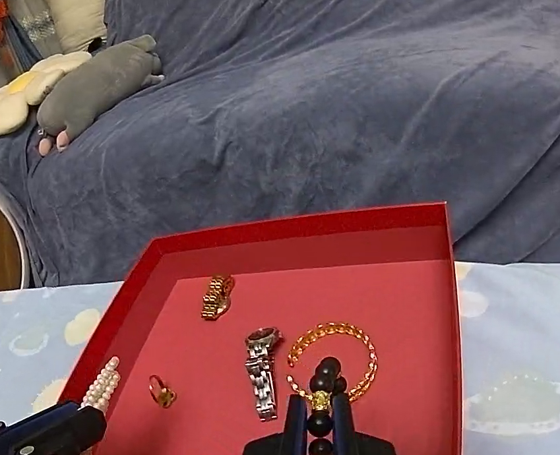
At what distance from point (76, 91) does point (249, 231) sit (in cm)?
99.7

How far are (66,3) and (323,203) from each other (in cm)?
154.7

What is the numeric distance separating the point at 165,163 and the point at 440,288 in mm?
713

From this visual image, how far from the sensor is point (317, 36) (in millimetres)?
946

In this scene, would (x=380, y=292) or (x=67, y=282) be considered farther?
(x=67, y=282)

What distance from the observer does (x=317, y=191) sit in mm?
748

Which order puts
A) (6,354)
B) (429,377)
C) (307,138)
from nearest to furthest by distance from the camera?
(429,377) → (6,354) → (307,138)

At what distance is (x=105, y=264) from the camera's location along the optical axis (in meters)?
1.052

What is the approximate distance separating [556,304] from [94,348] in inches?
12.39

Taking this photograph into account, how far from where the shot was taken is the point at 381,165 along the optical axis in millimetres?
683

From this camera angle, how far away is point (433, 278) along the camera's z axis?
0.261 meters

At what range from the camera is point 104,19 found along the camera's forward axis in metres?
1.413

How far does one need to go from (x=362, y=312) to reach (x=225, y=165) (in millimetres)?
595

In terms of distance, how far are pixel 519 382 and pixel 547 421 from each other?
2.8 centimetres

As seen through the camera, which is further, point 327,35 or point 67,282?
point 67,282

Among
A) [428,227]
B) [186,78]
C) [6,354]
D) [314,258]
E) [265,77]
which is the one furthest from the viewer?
[186,78]

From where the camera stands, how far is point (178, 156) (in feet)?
2.721

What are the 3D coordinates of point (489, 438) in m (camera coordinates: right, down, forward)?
(0.104, 0.102, 0.162)

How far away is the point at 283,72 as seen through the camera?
0.822 m

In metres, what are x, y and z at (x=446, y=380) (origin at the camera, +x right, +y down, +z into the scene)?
(0.091, 0.083, 0.198)

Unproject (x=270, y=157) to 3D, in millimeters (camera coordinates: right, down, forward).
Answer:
(-18, -131, 757)

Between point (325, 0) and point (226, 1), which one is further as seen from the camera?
point (226, 1)

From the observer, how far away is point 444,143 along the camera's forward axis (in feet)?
2.053
